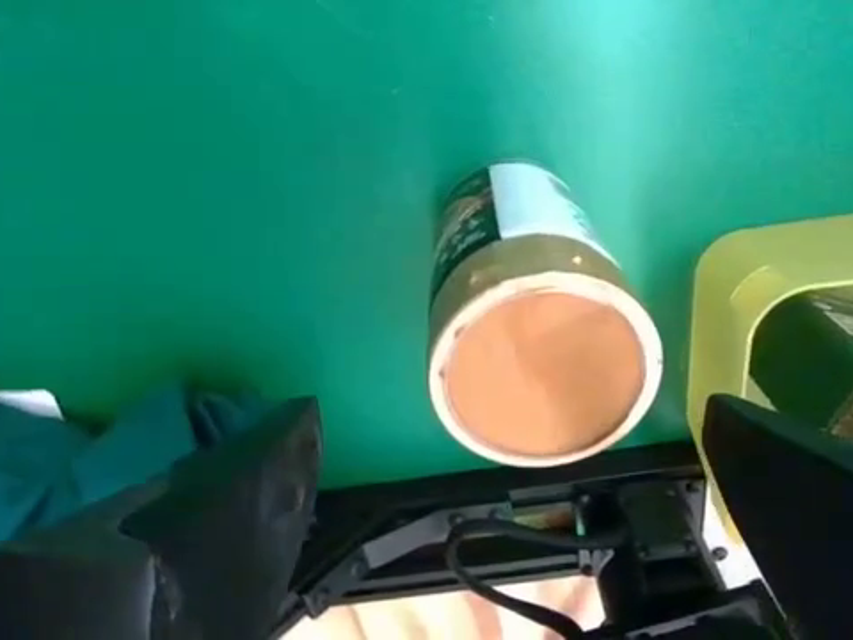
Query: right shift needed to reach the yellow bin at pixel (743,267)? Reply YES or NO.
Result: YES.
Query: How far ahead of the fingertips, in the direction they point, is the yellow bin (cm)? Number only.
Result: 11.9
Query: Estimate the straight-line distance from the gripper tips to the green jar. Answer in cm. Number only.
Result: 3.8
